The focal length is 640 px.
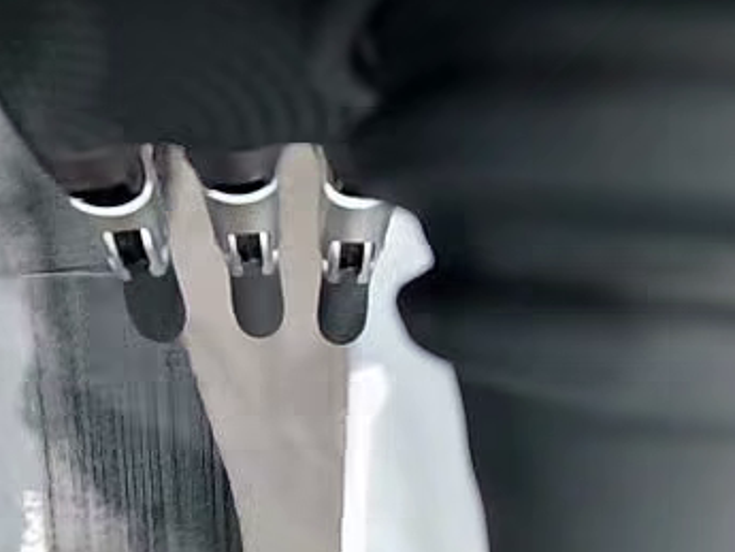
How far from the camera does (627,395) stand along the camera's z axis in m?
0.070

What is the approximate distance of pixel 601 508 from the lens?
7.5 cm

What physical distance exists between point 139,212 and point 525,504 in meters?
0.086

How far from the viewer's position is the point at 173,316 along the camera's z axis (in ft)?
0.510

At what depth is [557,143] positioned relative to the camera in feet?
0.202

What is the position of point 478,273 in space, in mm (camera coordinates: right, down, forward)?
(12, 0, 72)

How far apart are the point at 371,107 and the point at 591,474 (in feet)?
0.155

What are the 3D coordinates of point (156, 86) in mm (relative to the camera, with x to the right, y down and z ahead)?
(-24, -21, 74)

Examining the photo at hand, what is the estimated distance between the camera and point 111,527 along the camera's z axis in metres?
0.533

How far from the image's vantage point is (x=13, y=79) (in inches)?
2.99

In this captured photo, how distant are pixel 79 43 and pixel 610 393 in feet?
0.222

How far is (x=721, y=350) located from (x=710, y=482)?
1.8 cm

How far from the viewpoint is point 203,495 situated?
0.559 metres

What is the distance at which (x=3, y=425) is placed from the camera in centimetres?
50.1

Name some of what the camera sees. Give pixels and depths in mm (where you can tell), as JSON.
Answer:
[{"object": "white duvet", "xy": [312, 540]}, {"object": "dark grey striped floor", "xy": [92, 478], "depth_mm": 529}]

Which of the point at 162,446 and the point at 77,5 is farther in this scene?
the point at 162,446

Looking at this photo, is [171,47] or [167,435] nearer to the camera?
[171,47]

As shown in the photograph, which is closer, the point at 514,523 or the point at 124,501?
the point at 514,523
